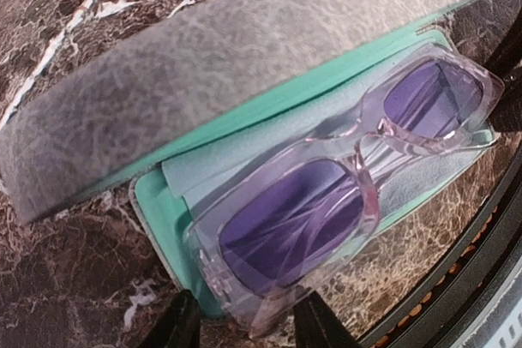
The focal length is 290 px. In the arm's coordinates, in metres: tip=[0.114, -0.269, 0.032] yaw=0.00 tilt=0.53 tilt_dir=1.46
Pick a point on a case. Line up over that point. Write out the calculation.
Case: pixel (231, 67)
Going straight down, the gripper lands at: (243, 278)
Offset right in the picture ~ -0.006 m
Offset up in the picture ~ 0.058 m
Picture right, in the arm's axes = (cos(yaw), sin(yaw)) = (cos(0.00), sin(0.00)) = (1.000, 0.000)
Picture up, in the arm's axes = (-sin(yaw), cos(yaw)) = (0.000, 1.000)
Move = offset right * picture right + offset up * picture up = -0.006 * (1.000, 0.000) + 0.058 * (0.000, 1.000) = (-0.006, 0.058) m
Target = tip + move = (0.114, -0.269) + (-0.006, 0.058) = (0.108, -0.211) m
Distance to move = sqrt((-0.006)**2 + 0.058**2) = 0.058 m
Lined up to begin with (within 0.02 m)? 0.058 >= 0.02, so no
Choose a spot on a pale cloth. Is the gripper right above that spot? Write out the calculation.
Pale cloth: pixel (222, 168)
Going straight down, the gripper lands at: (243, 278)
Offset right in the picture ~ -0.008 m
Offset up in the picture ~ 0.046 m
Picture right, in the arm's axes = (cos(yaw), sin(yaw)) = (cos(0.00), sin(0.00)) = (1.000, 0.000)
Picture up, in the arm's axes = (-sin(yaw), cos(yaw)) = (0.000, 1.000)
Move = offset right * picture right + offset up * picture up = -0.008 * (1.000, 0.000) + 0.046 * (0.000, 1.000) = (-0.008, 0.046) m
Target = tip + move = (0.114, -0.269) + (-0.008, 0.046) = (0.106, -0.223) m
Distance to move = sqrt((-0.008)**2 + 0.046**2) = 0.047 m
Lined up (within 0.02 m)? 0.047 >= 0.02, so no
